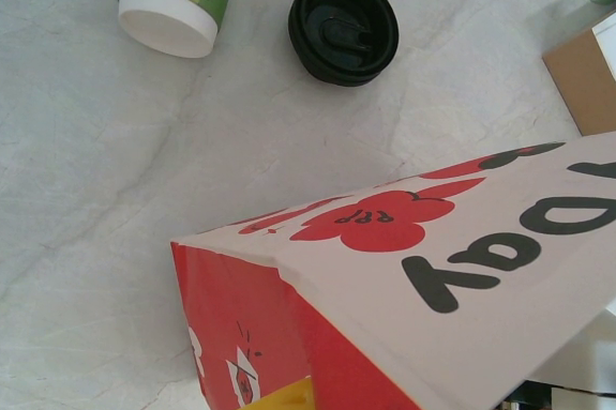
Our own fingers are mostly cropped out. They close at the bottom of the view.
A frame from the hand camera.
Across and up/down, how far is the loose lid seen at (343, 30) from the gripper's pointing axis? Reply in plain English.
Aligning the claw with the loose lid seen at (343, 30) in the gripper's frame takes 1 centimeter right and 8 centimeters up.
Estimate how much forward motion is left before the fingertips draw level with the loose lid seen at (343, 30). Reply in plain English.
In the gripper's forward direction, the gap from the tips to the loose lid seen at (343, 30) measures 32 centimeters.
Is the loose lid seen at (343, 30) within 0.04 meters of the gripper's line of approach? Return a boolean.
False
